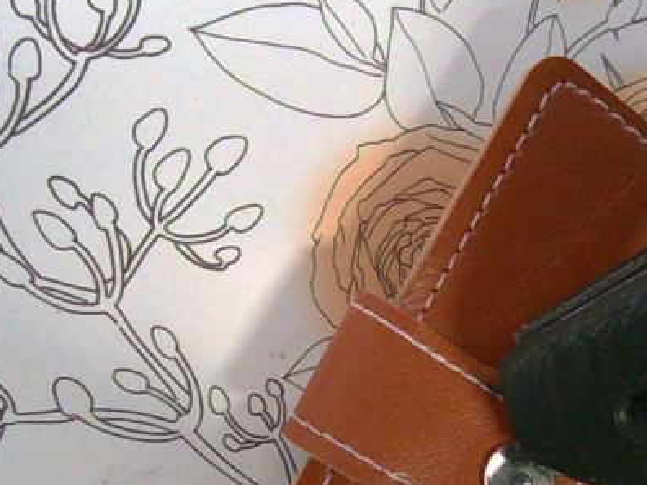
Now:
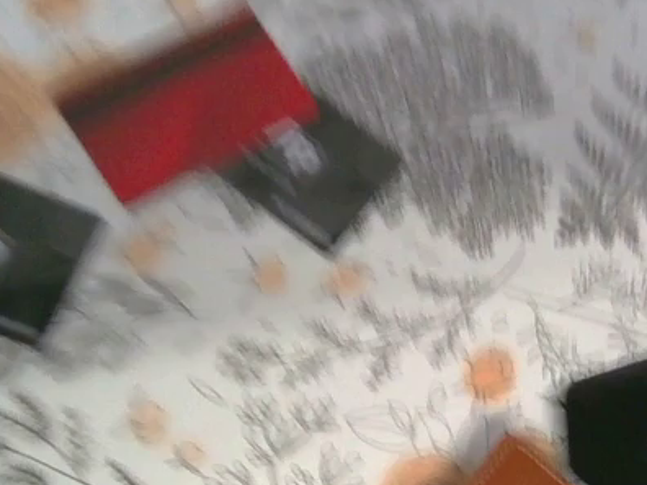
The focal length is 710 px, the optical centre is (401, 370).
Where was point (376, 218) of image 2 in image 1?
out of view
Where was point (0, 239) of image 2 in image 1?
out of view
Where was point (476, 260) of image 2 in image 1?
out of view
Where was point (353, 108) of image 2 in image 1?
out of view
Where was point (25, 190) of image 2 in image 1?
out of view
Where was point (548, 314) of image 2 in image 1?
out of view
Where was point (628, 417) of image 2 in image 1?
on the gripper
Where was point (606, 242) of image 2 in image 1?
out of view
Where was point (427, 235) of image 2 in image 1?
out of view
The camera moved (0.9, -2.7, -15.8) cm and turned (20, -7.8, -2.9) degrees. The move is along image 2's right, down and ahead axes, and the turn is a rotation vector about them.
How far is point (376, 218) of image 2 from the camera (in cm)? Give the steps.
Same point in image 1: out of view, so can't triangulate
Estimated depth ≈ 27.4 cm
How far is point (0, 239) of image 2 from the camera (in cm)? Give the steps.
Same point in image 1: out of view, so can't triangulate
Estimated depth ≈ 24.5 cm
